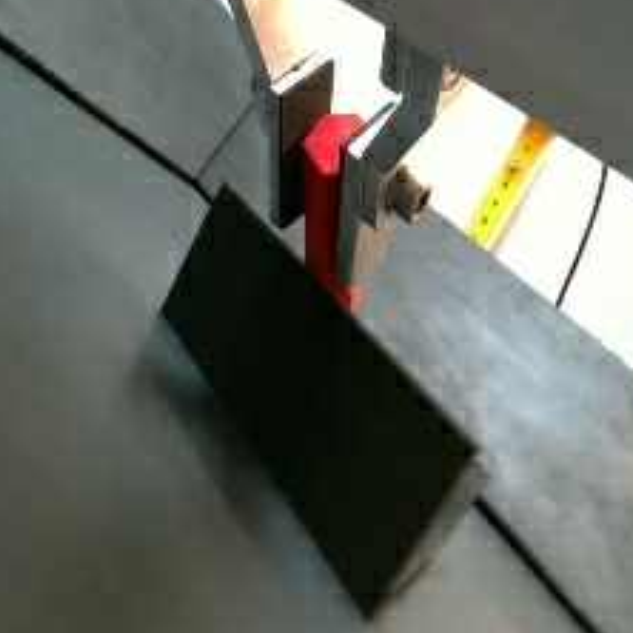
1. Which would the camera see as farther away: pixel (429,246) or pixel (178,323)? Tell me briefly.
Pixel (429,246) is farther.
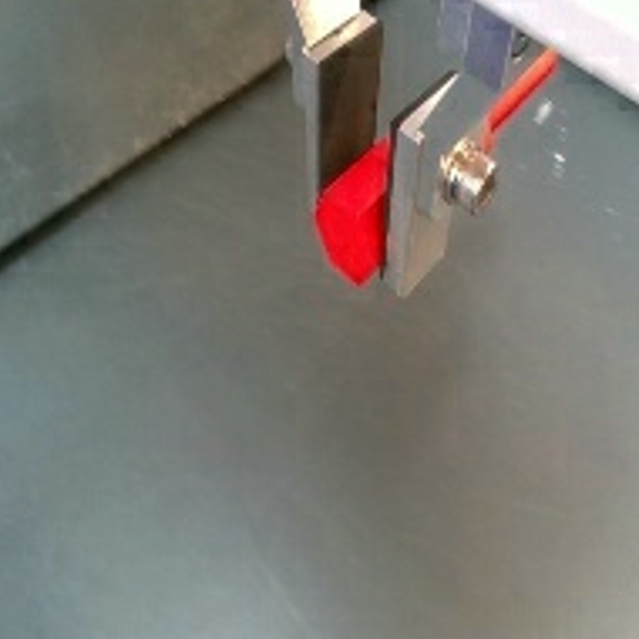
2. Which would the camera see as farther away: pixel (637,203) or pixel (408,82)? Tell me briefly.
Pixel (408,82) is farther.
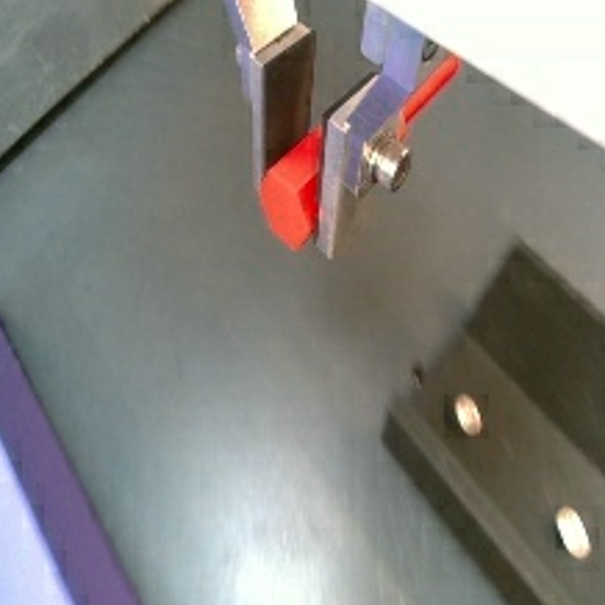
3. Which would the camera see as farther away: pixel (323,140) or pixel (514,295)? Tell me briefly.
Pixel (514,295) is farther.
